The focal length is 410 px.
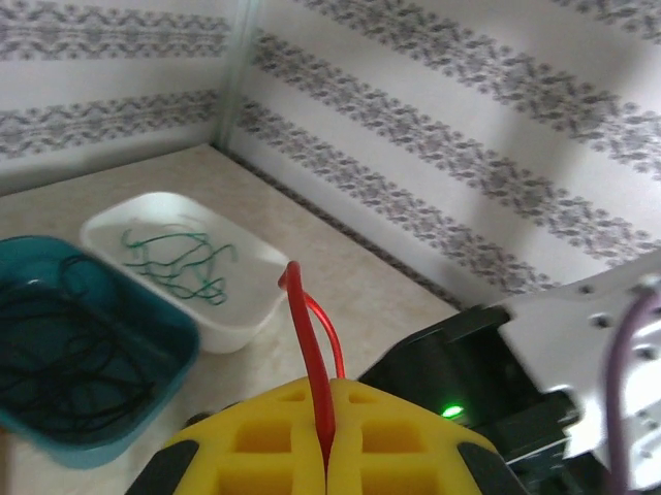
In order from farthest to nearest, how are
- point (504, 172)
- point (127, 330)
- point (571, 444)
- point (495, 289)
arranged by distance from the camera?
point (495, 289), point (504, 172), point (127, 330), point (571, 444)

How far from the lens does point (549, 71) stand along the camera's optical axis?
21.69 inches

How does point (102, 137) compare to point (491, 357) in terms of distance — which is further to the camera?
point (102, 137)

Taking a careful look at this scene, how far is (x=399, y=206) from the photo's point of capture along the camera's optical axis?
0.75m

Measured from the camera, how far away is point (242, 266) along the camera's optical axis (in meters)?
0.57

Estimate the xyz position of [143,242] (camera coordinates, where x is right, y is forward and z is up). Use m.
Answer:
(-0.249, 0.557, 0.011)

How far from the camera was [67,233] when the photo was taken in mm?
537

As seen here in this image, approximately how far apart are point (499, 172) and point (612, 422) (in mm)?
539

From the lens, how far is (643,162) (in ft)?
1.76

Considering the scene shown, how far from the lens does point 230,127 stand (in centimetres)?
87.3

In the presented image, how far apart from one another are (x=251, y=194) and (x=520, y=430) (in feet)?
2.16

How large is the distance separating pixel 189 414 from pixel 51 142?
0.46m

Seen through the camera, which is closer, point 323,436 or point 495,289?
point 323,436

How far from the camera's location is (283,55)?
753 mm

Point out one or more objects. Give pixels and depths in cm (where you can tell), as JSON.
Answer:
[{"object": "teal bin", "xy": [115, 427]}, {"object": "black cables", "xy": [72, 352]}, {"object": "red cables", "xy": [308, 330]}, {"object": "green cable", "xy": [170, 270]}, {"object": "white bin", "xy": [249, 303], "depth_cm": 54.5}]

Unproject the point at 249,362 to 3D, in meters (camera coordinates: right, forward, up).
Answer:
(-0.088, 0.479, -0.132)

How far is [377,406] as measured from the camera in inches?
3.00

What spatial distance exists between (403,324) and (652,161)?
1.308 ft
